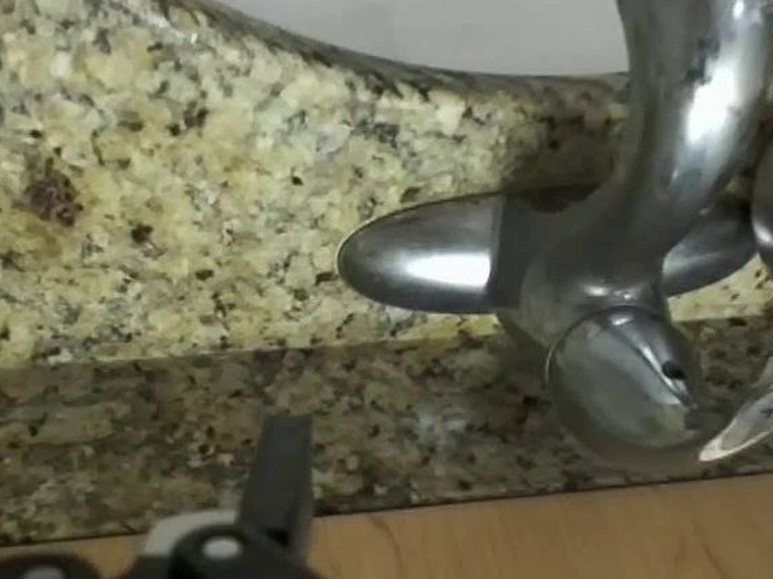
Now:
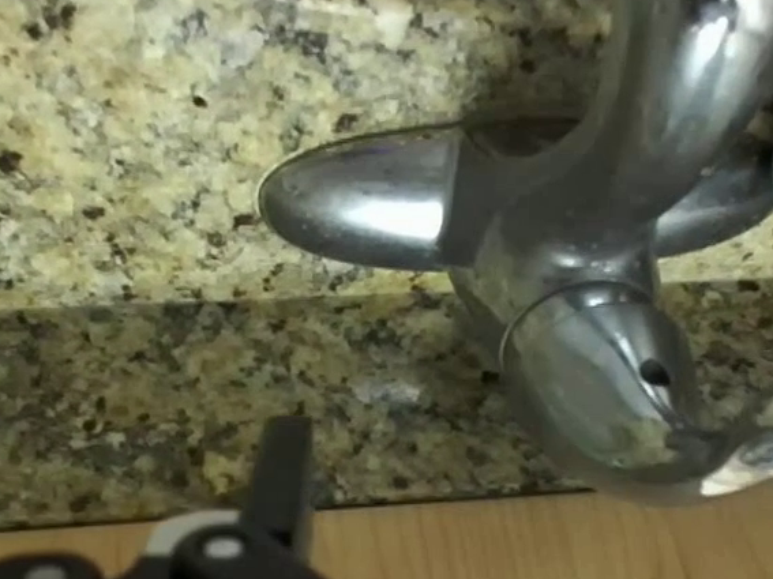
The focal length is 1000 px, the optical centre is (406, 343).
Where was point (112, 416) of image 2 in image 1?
[221, 441]
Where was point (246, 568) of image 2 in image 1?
on the gripper
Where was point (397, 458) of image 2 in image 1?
[459, 466]
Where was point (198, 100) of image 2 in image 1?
[295, 179]
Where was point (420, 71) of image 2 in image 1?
[470, 152]
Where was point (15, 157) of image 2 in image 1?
[147, 230]
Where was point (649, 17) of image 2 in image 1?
[657, 98]
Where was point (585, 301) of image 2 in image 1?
[612, 322]
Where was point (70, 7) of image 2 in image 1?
[204, 110]
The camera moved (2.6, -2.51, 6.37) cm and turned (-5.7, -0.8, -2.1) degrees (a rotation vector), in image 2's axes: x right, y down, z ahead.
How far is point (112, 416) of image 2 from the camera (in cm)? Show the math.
In image 1: (221, 441)
Lens distortion: small
With the camera's turn undone = (221, 441) rotated by (5.7, 0.8, 2.1) degrees = (235, 335)
Disparity in x = 235 - 112 = 123 px
Pixels from centre = 235 - 406 = -171 px
Depth = (focal length · move right - pixels from centre · move ahead) / disparity = (1000 · 2.6 - (-171) · 6.37) / 123 = (2600 - (-1089.27)) / 123 = 3689.27 / 123 = 30.0 cm
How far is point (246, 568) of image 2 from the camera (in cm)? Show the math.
In image 1: it moves with the camera, so can't triangulate
Depth by eye ≈ 11.0 cm
